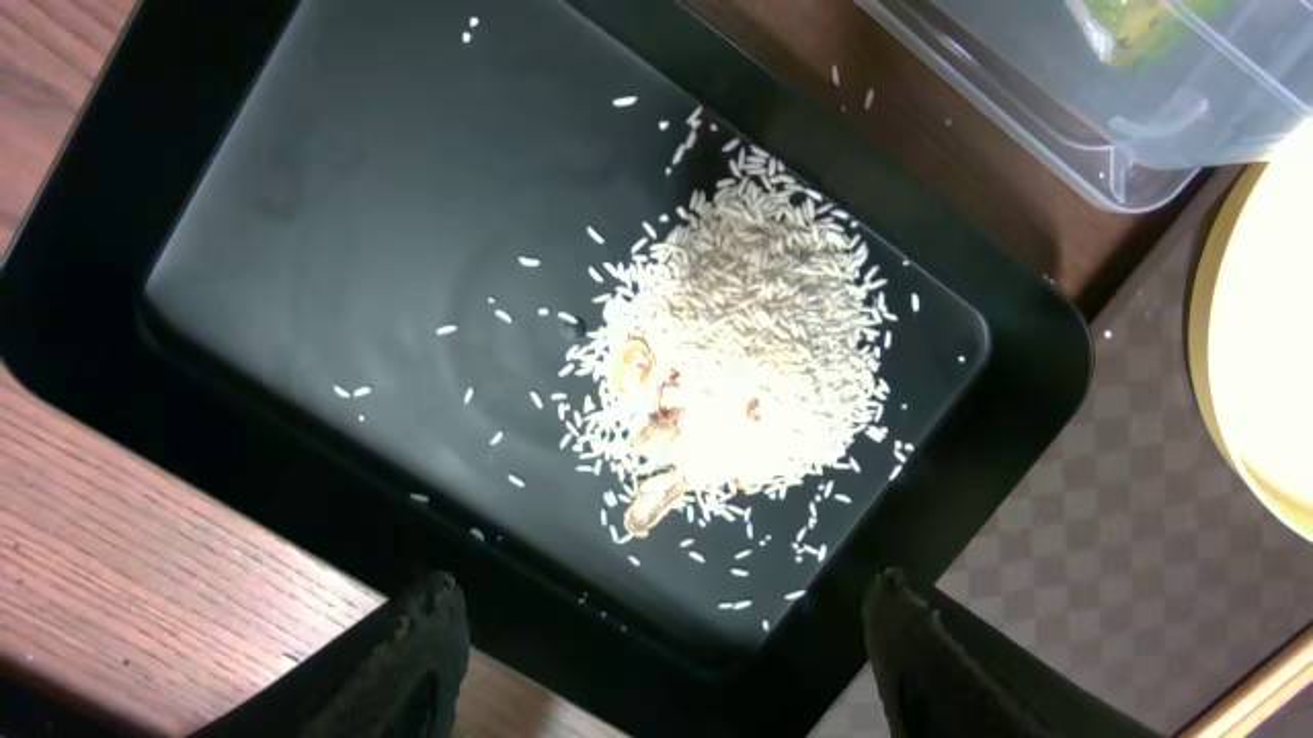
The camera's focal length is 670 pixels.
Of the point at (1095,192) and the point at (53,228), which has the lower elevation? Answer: the point at (1095,192)
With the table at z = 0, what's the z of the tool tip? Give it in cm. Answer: about 13.6 cm
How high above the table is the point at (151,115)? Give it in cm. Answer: about 2.5 cm
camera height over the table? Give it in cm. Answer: about 22.3 cm
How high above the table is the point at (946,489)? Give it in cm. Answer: about 1.5 cm
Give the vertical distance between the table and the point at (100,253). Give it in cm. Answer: about 1.9 cm
